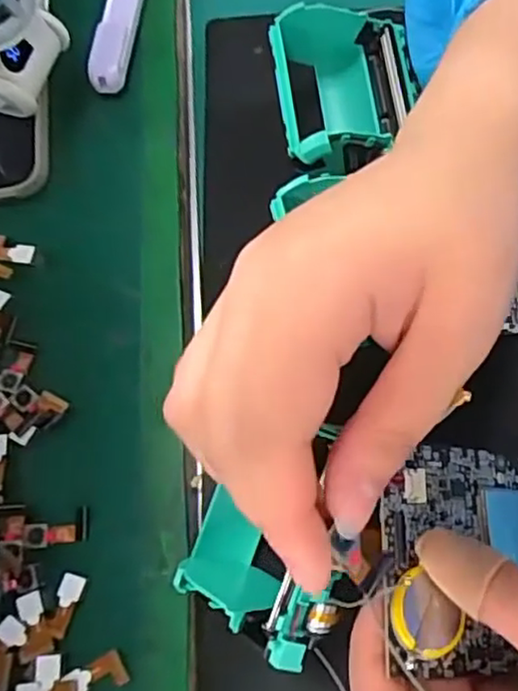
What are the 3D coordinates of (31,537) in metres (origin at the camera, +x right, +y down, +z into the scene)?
(-0.082, 0.072, 0.265)

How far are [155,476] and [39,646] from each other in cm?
6.9

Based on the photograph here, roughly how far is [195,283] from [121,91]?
105 mm

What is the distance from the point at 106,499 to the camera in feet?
0.885

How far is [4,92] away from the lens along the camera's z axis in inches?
11.81

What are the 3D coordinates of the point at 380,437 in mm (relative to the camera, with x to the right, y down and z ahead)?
(30, 22, 151)

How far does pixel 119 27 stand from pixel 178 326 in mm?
157

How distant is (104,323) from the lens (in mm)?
289

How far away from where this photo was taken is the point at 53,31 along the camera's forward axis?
309mm

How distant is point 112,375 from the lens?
282 mm

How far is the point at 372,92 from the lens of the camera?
28.8 cm

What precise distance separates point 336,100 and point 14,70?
13.9cm

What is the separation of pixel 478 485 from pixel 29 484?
17.4 centimetres

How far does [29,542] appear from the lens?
0.264 meters

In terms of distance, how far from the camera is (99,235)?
11.90 inches

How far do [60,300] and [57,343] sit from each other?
0.019m

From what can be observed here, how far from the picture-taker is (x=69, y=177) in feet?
1.021

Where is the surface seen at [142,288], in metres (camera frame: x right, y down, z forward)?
(-0.048, -0.026, 0.295)
